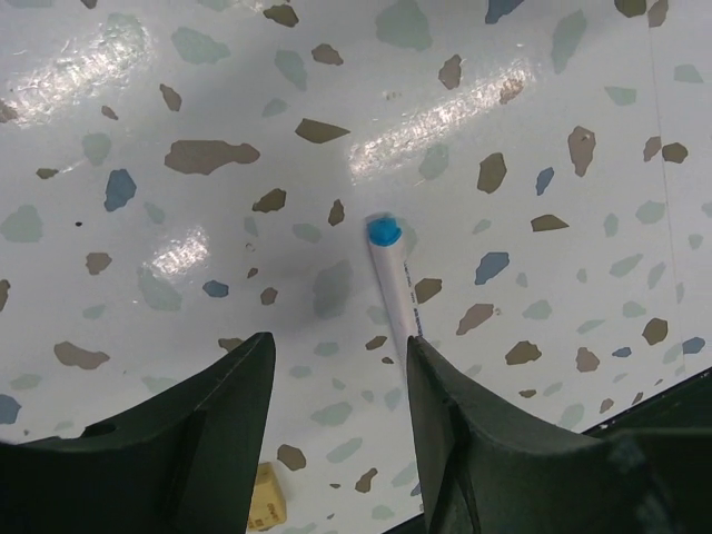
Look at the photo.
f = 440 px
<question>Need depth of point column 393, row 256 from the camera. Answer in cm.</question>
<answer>Relative to the camera, point column 393, row 256 sits at a depth of 16.9 cm.</answer>
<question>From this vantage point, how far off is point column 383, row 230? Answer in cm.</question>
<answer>The estimated depth of point column 383, row 230 from the camera is 16.7 cm.</answer>
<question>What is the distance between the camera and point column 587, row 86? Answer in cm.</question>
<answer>From the lens, point column 587, row 86 is about 16.4 cm away.</answer>
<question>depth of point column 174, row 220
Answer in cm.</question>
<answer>The camera is separated from point column 174, row 220 by 15.6 cm.</answer>
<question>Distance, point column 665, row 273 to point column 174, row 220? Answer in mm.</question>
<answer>Taking depth into account, point column 665, row 273 and point column 174, row 220 are 227 mm apart.</answer>
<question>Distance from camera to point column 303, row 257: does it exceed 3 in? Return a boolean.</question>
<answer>true</answer>
